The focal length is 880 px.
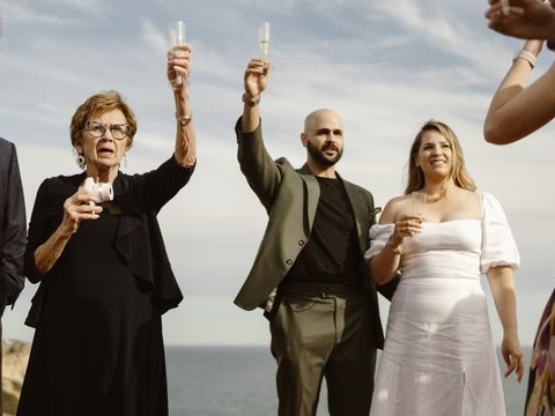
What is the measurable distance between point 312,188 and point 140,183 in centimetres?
166

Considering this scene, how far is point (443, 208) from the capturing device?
6103 mm

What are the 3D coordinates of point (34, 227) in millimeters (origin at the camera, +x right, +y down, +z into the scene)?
(-1386, 109, 4978)

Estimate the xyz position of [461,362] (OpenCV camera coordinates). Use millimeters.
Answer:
(1185, 993, 5725)

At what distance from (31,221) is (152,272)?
0.80 meters

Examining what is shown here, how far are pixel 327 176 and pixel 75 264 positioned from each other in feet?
8.03

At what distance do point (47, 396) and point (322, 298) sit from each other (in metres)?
2.11

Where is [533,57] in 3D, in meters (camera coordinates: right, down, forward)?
(0.87, -0.52, 3.04)

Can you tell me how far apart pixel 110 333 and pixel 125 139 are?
117 centimetres

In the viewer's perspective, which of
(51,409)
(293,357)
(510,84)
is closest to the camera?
(510,84)

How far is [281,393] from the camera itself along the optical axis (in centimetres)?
596

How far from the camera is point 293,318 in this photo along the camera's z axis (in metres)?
5.99

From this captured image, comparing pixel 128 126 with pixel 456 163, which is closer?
pixel 128 126

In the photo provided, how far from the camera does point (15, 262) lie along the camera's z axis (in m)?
4.87

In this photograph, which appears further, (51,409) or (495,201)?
(495,201)

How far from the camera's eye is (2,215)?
4863 mm

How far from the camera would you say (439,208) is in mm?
6110

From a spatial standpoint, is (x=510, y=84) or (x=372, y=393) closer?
(x=510, y=84)

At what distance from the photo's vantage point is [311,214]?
20.3ft

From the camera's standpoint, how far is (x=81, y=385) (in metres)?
4.56

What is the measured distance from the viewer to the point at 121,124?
5081 mm

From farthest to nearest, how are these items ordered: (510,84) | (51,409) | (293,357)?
(293,357), (51,409), (510,84)

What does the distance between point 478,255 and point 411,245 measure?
1.49 feet
